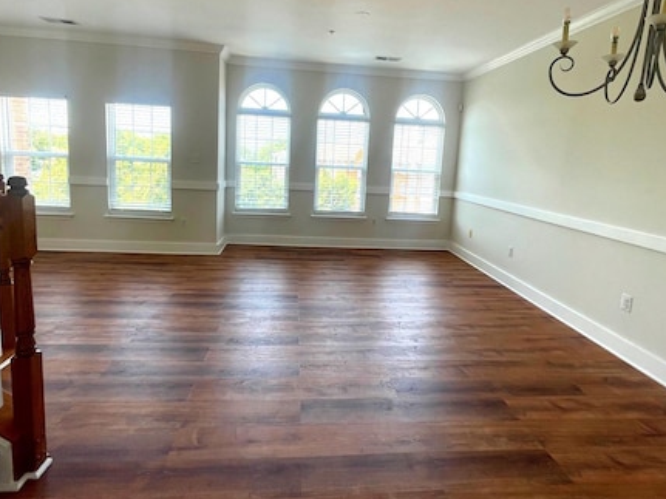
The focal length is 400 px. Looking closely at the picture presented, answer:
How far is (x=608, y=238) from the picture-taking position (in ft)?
10.3

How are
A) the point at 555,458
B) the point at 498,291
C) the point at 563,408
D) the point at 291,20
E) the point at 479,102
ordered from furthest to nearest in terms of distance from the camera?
the point at 479,102, the point at 498,291, the point at 291,20, the point at 563,408, the point at 555,458

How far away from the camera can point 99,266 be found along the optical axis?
4595 mm

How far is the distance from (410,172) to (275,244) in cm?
232

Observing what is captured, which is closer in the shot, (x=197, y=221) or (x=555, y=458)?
(x=555, y=458)

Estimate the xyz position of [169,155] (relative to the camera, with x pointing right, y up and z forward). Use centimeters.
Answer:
(-212, 125, 508)

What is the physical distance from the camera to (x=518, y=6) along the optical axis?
3059 mm

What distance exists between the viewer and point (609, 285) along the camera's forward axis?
10.4 ft

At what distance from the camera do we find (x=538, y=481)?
1.88 metres

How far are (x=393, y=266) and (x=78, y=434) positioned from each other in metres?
3.86

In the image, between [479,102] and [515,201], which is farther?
[479,102]

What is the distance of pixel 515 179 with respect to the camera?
445cm

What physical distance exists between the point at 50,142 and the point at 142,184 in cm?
118

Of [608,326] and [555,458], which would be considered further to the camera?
[608,326]

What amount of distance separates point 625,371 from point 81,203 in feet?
19.2

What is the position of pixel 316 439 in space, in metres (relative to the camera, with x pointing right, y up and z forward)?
(-0.08, -0.92, 2.07)

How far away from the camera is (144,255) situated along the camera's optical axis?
5.17m

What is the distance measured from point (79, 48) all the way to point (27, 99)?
91 cm

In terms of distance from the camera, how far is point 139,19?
3934 mm

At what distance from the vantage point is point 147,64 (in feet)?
15.5

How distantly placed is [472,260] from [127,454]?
15.2 ft

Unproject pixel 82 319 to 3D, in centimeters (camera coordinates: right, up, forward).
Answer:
(-197, -52, 323)

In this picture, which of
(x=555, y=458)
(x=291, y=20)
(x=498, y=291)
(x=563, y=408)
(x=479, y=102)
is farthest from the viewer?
(x=479, y=102)
